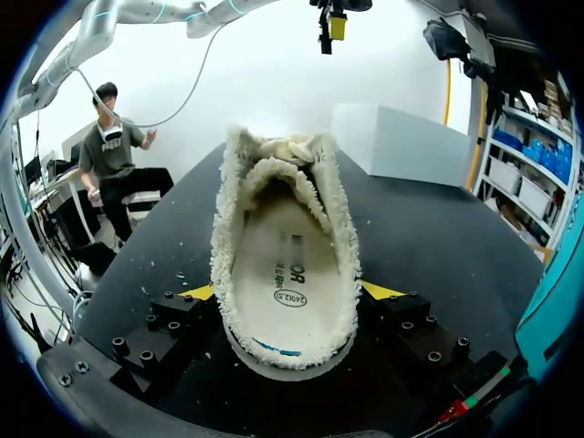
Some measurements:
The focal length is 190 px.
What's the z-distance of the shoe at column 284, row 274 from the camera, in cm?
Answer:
10.9 cm.
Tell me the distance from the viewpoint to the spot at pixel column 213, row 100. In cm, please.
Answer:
122.0 cm.
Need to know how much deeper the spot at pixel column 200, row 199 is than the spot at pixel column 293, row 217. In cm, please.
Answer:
10.7 cm.
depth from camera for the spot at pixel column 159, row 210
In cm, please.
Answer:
22.2 cm.
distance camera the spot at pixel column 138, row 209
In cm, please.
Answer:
156.6 cm.
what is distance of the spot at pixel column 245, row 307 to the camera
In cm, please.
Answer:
8.4 cm.
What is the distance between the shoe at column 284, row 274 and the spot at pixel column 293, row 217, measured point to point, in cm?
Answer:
4.8 cm.
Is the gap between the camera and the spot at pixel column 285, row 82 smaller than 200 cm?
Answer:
Yes.
